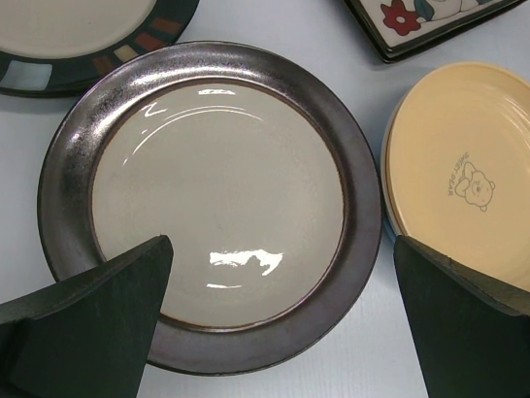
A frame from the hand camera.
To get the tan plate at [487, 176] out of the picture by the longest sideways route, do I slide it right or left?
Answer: left
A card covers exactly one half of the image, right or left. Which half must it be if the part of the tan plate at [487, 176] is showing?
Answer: left
